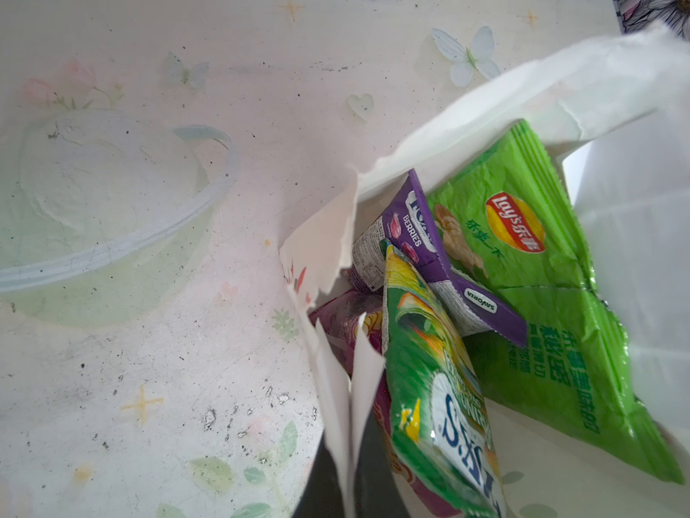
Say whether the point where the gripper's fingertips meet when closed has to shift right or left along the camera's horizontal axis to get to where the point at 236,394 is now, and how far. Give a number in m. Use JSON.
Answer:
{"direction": "left", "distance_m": 0.109}

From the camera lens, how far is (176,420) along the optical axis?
0.282 m

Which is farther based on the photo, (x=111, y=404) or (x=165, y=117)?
(x=165, y=117)

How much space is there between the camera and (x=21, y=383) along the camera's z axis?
25.6 cm

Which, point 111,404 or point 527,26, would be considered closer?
point 111,404

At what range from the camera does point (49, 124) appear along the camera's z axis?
0.275 metres

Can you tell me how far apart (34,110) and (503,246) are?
0.412m

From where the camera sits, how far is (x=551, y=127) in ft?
0.396

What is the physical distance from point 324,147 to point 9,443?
37.6 centimetres

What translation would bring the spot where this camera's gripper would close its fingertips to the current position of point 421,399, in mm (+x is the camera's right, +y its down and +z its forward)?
(28, 2, 17)

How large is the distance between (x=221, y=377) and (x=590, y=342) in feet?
0.964

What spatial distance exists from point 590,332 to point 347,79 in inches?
13.52

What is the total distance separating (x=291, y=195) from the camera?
0.324 m

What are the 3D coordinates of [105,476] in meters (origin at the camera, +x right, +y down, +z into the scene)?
(-0.209, 0.178, 0.265)

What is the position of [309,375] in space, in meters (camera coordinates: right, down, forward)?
(-0.038, 0.115, 0.314)

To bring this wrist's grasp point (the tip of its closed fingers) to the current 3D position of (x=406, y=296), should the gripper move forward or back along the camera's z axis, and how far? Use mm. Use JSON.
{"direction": "forward", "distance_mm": 43}

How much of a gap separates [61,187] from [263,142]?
18.8 cm

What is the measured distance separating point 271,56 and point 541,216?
0.332 m

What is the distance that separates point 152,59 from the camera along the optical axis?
0.301 metres

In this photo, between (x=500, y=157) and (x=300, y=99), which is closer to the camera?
(x=500, y=157)

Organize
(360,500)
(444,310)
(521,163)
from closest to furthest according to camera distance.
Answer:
1. (360,500)
2. (521,163)
3. (444,310)

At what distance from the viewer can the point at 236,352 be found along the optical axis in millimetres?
299

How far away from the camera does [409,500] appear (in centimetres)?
10.5

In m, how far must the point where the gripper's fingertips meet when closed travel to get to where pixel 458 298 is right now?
0.088

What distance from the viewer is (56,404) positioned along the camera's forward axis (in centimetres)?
26.1

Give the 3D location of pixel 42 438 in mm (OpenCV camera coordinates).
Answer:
(-256, 142, 257)

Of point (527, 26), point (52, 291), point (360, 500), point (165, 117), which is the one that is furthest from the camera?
point (527, 26)
